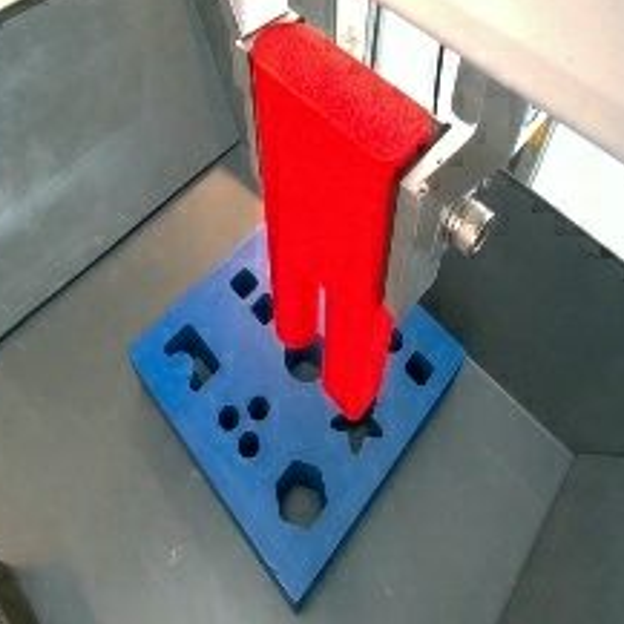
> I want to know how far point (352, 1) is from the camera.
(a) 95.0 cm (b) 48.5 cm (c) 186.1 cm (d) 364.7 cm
b
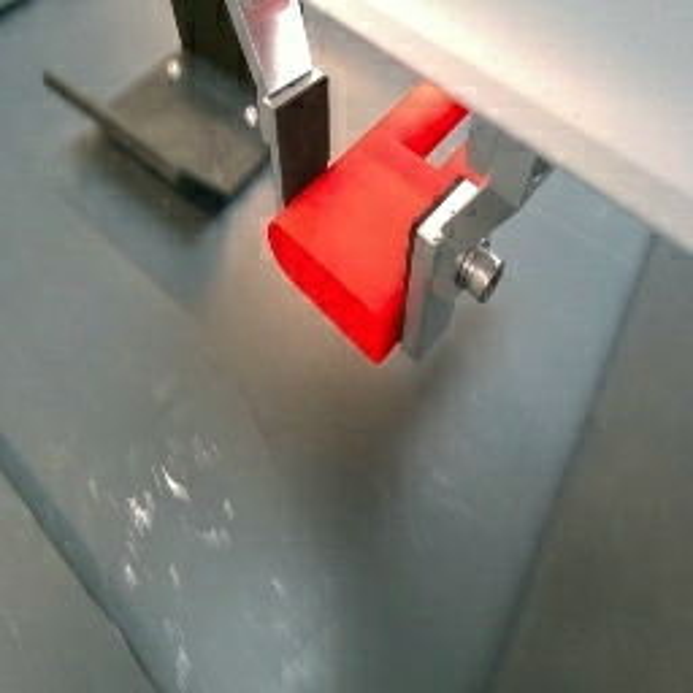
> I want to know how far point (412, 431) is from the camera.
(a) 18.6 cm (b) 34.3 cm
a
